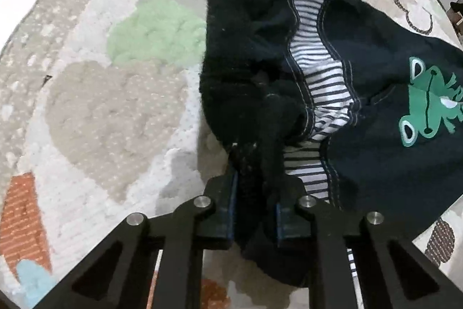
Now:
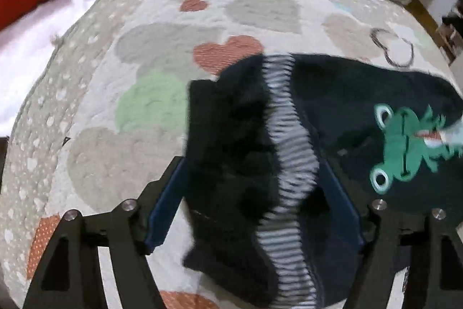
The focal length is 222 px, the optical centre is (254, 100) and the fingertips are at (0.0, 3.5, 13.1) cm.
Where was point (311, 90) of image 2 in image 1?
[342, 29]
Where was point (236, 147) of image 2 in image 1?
[264, 68]
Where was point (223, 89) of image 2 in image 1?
[254, 1]
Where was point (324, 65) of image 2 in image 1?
[357, 7]
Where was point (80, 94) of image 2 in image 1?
[69, 27]
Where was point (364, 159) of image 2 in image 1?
[393, 107]
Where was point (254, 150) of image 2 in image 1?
[284, 75]
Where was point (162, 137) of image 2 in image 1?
[162, 70]
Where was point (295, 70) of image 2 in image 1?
[328, 4]
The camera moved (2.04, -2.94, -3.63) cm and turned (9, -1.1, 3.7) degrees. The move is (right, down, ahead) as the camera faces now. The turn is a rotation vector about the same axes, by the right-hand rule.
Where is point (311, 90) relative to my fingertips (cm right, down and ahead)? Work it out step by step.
In image 1: (342, 29)
Lens distortion: too large to triangulate
Estimated depth ≈ 24.7 cm
Right of the camera ≈ 6.6 cm
Down from the camera ≈ -1.2 cm
From the fingertips = (right, down, depth) - fingertips = (6.6, -1.2, 24.7) - (0.0, 3.5, 13.1) = (6.6, -4.7, 11.6) cm
Between the fingers? no
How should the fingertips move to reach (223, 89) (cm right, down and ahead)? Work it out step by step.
In image 1: (254, 1)
Lens distortion: too large to triangulate
Estimated depth ≈ 20.0 cm
Right of the camera = (x - centre x) · depth / focal length = (223 - 254) · 20.0 / 222 = -2.8 cm
Down from the camera = (y - centre y) · depth / focal length = (89 - 100) · 20.0 / 222 = -1.0 cm
From the fingertips = (right, down, depth) - fingertips = (-2.8, -1.0, 20.0) - (0.0, 3.5, 13.1) = (-2.8, -4.5, 6.9) cm
Between the fingers? no
